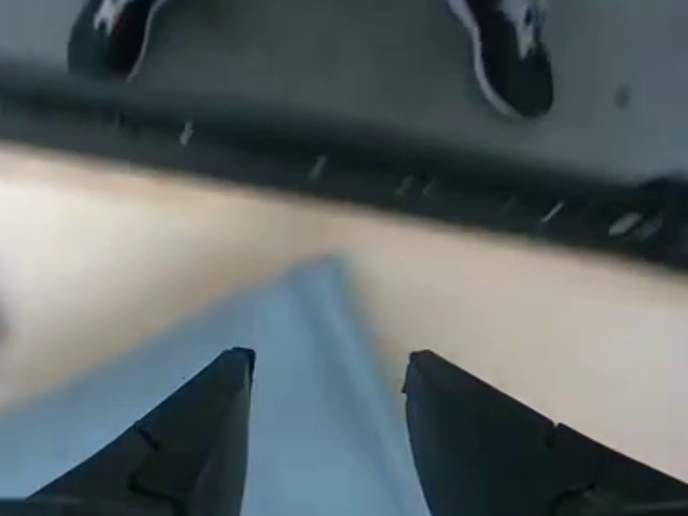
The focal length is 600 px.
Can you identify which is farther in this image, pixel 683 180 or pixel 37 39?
pixel 683 180

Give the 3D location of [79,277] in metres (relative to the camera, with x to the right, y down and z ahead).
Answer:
(-0.062, 0.004, 0.133)

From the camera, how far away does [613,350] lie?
0.157 meters

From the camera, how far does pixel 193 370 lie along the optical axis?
132 millimetres

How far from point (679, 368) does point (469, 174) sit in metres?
0.074

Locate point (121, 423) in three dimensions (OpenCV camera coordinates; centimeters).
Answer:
(-5.1, 3.8, 12.9)

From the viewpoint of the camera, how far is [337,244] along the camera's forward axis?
0.144m

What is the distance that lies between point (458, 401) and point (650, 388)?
10.0cm

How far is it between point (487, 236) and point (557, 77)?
0.046 m

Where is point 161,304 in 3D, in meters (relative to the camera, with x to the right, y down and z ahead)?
(-0.043, 0.011, 0.136)

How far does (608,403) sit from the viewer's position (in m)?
0.156

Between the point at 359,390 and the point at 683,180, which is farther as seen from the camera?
the point at 683,180

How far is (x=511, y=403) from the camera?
0.268 feet

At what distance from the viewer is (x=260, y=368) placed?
5.31 inches

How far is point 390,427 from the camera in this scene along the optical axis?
140 mm

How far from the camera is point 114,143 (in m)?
0.136

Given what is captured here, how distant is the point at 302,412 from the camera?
0.136 m

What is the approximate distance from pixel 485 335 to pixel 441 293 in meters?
0.015

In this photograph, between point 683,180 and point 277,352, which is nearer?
point 277,352

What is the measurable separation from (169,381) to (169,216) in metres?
0.038
